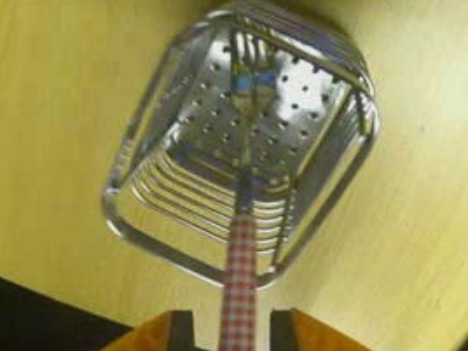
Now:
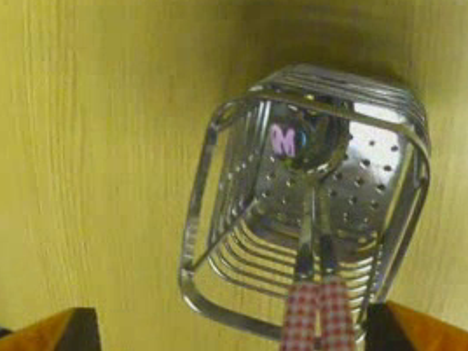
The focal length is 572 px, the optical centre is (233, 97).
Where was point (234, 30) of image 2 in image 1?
out of view
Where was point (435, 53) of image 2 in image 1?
[382, 13]
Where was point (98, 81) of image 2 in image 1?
out of view
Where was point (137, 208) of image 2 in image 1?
[46, 116]
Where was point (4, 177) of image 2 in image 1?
out of view
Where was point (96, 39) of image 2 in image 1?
out of view
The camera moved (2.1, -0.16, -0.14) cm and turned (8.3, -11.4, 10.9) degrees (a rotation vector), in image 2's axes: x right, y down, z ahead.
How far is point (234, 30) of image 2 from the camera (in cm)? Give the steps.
Match in image 1: out of view, so can't triangulate
Depth by eye ~ 28.0 cm
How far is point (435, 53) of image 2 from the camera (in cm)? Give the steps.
Match in image 1: (382, 13)
Lens distortion: too large to triangulate
Depth by eye ~ 24.9 cm
